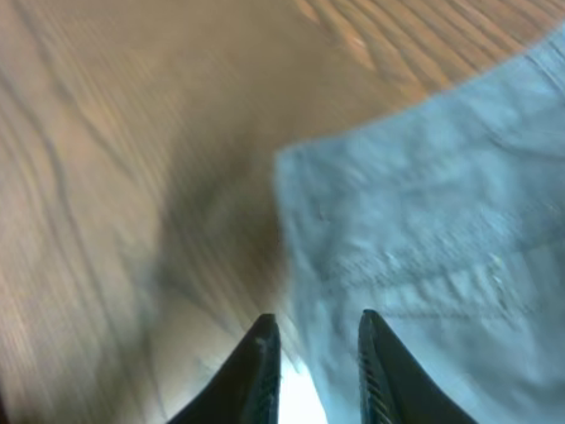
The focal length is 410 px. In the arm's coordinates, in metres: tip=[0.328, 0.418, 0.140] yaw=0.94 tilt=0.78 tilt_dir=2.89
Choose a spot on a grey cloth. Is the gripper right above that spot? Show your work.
Grey cloth: at (506, 217)
Spot straight below the gripper: (407, 327)
Offset right in the image ≈ 0.056 m
Offset up in the image ≈ 0.057 m
Image right, in the arm's axes = (cos(yaw), sin(yaw)) = (cos(0.94), sin(0.94)) = (0.590, 0.808)
Image up, in the arm's axes = (-sin(yaw), cos(yaw)) = (-0.808, 0.590)
Move = offset right × image right + offset up × image up = 0.056 × (0.590, 0.808) + 0.057 × (-0.808, 0.590) = (-0.013, 0.079) m
Goal = tip + move = (0.328, 0.418) + (-0.013, 0.079) = (0.315, 0.497) m
Length of the move = √((-0.013)² + 0.079²) = 0.080 m
Lined up (within 0.02 m)? 0.080 ≥ 0.02, so no
